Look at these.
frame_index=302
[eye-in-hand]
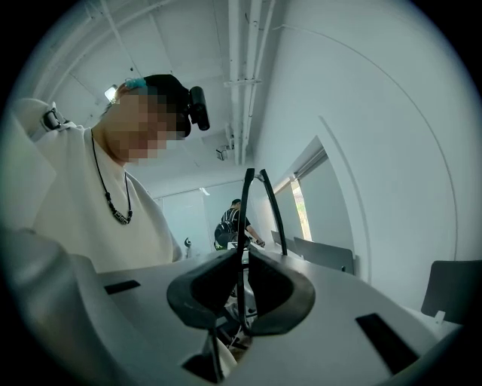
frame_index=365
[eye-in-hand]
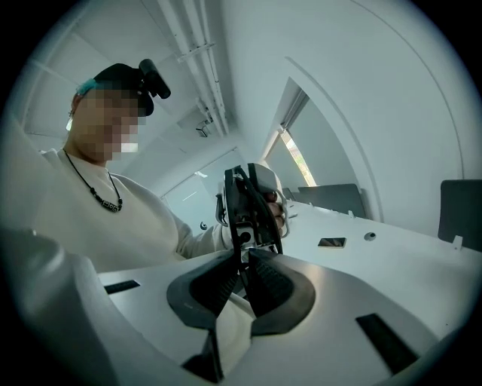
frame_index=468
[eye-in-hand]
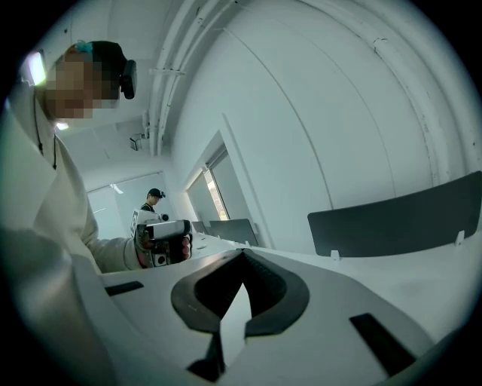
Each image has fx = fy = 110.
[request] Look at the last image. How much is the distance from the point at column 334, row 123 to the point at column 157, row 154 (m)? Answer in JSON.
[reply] {"estimate_m": 3.01}
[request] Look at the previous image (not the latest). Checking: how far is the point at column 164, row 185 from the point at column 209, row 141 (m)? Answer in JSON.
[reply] {"estimate_m": 1.54}
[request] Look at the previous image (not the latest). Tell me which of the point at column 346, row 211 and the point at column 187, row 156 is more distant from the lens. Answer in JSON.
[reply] {"estimate": "point at column 187, row 156"}
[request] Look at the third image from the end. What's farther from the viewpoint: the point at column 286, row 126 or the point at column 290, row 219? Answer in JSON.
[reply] {"estimate": "point at column 290, row 219"}
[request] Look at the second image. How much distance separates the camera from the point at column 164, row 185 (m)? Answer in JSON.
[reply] {"estimate_m": 2.51}
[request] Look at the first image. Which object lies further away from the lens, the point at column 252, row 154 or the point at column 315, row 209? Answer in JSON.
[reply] {"estimate": "point at column 252, row 154"}
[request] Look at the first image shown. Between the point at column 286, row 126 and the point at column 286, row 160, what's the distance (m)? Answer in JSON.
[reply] {"estimate_m": 0.36}
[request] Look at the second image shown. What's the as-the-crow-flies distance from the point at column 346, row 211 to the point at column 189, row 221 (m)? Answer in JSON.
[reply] {"estimate_m": 2.81}
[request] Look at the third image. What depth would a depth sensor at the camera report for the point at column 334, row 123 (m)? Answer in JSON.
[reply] {"estimate_m": 0.38}
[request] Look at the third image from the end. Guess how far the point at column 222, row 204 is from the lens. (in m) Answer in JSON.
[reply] {"estimate_m": 2.53}
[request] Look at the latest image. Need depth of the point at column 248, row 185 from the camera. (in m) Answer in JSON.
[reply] {"estimate_m": 0.81}
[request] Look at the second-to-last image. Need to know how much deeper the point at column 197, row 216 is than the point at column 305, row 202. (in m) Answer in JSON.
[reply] {"estimate_m": 1.27}
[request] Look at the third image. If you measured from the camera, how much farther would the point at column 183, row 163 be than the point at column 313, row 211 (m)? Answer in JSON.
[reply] {"estimate_m": 1.23}
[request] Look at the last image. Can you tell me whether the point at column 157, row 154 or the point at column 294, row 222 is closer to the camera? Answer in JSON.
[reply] {"estimate": "point at column 294, row 222"}
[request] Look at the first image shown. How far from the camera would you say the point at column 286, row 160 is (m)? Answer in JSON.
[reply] {"estimate_m": 1.23}
